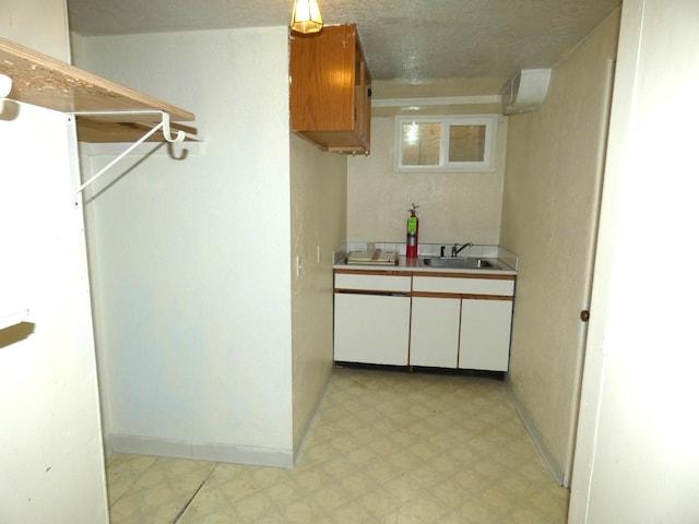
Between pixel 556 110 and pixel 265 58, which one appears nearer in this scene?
pixel 265 58

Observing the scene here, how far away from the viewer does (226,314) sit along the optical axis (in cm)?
202

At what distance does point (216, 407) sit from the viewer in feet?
6.88

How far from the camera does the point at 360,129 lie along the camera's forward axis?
6.97 feet

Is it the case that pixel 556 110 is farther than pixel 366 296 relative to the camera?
No

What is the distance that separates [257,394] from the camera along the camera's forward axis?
205 centimetres

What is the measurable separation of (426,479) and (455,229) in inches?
84.5

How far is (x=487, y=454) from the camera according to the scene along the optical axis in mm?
2211

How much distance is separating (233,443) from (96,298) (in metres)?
1.05

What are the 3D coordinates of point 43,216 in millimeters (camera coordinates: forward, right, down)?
(1011, -779, -115)

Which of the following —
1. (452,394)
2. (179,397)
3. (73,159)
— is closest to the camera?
(73,159)

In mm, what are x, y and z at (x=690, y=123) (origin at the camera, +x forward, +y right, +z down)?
(692, 595, -241)

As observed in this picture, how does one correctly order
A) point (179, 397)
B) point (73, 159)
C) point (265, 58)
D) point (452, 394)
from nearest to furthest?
point (73, 159) < point (265, 58) < point (179, 397) < point (452, 394)

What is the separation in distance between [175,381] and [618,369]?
199 cm

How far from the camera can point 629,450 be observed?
0.85m

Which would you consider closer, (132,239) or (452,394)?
(132,239)

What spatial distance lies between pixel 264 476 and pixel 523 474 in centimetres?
133

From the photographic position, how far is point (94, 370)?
3.94 ft

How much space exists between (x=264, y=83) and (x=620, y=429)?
1805mm

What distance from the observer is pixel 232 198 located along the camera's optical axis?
1.92 m

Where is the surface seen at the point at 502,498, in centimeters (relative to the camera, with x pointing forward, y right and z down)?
(189, 73, 113)

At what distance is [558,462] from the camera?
200 cm

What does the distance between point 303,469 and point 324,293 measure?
3.72ft
